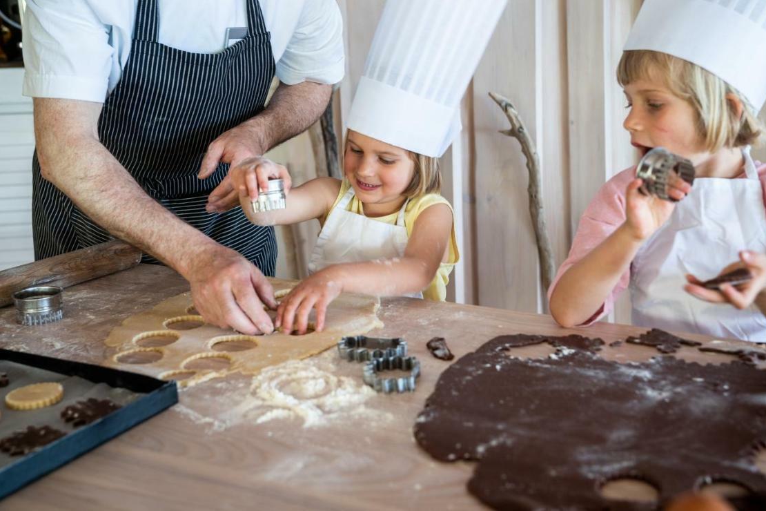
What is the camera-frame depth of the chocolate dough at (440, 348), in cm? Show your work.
Opposite edges: (435, 336), (449, 361)
Real size parallel to the image plane ≈ 4.7 cm
Size in the image = √((449 - 435)² + (361 - 336)²) = 29 px
Focal length ≈ 750 px
Distance from the camera = focal length × real size / size in the image = 750 × 4.7 / 29 = 121.6 cm
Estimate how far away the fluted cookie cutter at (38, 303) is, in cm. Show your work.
Opposite edges: (14, 305), (63, 305)
Real size parallel to the image plane ≈ 9.8 cm
Size in the image = 63 - 14 = 49 px
Distance from the camera = focal length × real size / size in the image = 750 × 9.8 / 49 = 150.0 cm
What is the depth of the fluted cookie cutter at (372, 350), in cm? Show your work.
Opposite edges: (338, 348), (407, 348)
Real size parallel to the image plane ≈ 11.7 cm
Size in the image = 407 - 338 = 69 px
Distance from the camera = focal length × real size / size in the image = 750 × 11.7 / 69 = 127.2 cm
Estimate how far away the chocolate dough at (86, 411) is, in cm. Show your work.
Opposite edges: (64, 422), (112, 400)
Real size parallel to the image plane ≈ 7.3 cm
Size in the image = √((112 - 64)² + (422 - 400)²) = 53 px
Distance from the camera = focal length × real size / size in the image = 750 × 7.3 / 53 = 103.3 cm
